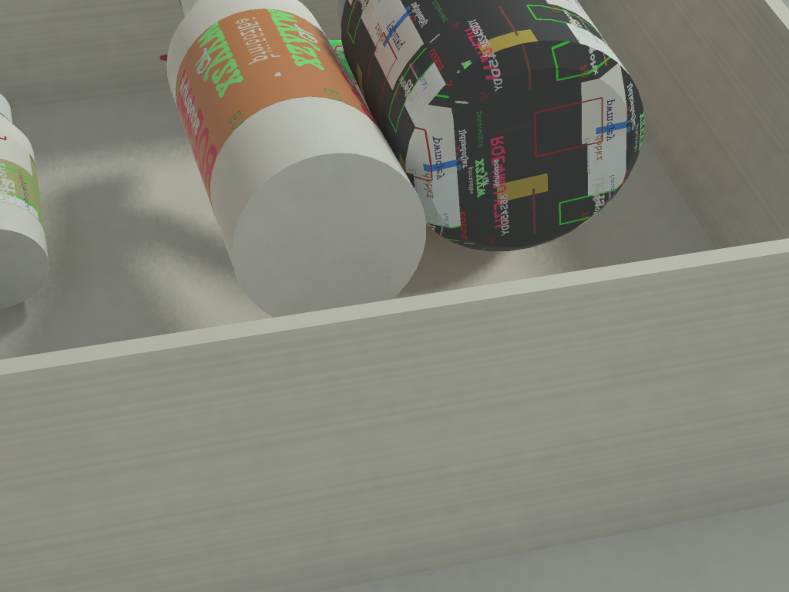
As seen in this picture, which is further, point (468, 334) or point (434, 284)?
point (434, 284)

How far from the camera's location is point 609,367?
51.0 centimetres

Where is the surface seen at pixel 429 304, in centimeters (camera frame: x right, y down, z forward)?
(1.0, 0.3, 47.4)

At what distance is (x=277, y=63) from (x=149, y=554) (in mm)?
162

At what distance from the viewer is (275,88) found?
521mm

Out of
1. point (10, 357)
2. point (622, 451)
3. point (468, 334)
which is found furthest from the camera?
point (10, 357)

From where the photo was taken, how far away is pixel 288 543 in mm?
525

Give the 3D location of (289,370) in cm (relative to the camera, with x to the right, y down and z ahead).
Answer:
(-3.0, 2.1, 47.5)

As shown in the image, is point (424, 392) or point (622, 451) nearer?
point (424, 392)

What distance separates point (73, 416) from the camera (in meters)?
0.46

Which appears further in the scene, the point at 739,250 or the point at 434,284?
the point at 434,284

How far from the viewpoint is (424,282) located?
2.164 feet

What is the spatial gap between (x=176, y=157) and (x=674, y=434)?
0.907 ft

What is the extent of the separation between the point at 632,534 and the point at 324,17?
11.80 inches

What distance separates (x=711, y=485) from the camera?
564 mm

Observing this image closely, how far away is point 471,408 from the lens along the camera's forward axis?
50.6cm

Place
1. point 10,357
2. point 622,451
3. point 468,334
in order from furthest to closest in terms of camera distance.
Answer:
point 10,357, point 622,451, point 468,334

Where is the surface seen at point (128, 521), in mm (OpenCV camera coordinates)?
(-81, 68, 499)

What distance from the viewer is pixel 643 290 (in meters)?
0.49

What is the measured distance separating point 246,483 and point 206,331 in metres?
0.06

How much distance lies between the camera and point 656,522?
0.57 metres

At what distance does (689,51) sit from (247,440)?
0.29 m

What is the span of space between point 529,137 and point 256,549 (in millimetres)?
156
